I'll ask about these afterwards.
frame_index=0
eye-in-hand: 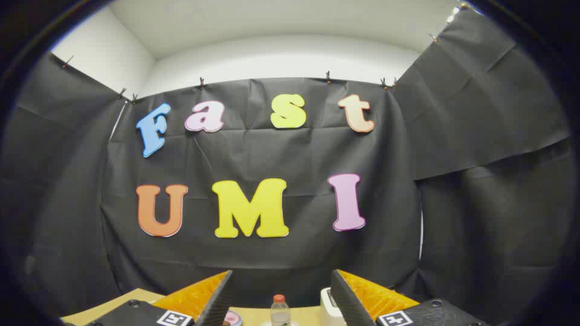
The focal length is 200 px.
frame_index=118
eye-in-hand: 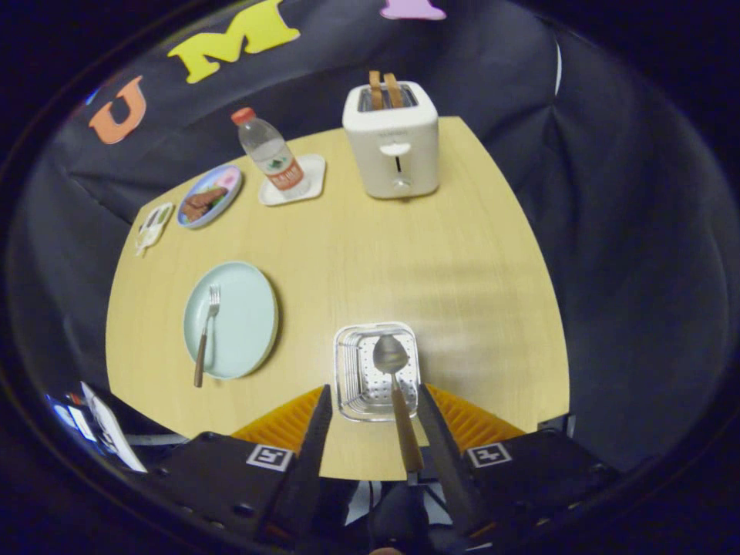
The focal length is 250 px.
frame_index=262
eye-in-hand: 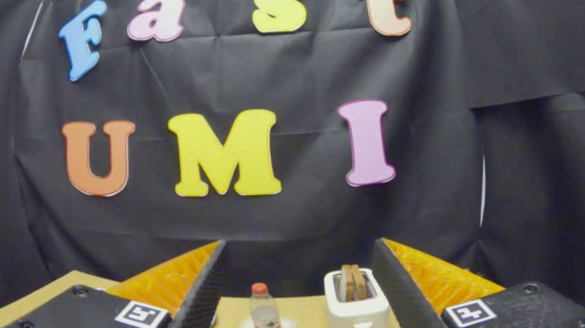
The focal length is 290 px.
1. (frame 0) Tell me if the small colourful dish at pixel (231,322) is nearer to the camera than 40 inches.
Yes
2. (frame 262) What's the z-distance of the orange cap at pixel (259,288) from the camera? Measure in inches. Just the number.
20.3
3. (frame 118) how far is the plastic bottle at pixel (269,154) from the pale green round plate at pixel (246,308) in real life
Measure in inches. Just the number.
10.9
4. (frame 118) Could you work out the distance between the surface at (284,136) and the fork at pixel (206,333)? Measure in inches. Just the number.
25.3
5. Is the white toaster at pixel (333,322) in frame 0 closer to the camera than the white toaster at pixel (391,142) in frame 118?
No
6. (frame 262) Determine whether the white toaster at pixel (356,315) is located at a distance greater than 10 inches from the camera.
Yes
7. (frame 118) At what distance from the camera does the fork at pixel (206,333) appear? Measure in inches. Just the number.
12.9
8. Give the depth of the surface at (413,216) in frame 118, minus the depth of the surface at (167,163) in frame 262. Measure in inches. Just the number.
-19.1
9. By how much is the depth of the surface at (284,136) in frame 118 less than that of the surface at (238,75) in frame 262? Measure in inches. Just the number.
10.0
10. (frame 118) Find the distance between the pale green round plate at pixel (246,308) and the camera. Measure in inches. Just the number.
13.9
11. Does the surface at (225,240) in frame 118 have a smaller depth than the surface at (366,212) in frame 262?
Yes
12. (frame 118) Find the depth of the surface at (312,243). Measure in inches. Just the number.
15.2
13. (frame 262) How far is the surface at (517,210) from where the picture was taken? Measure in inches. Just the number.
25.1
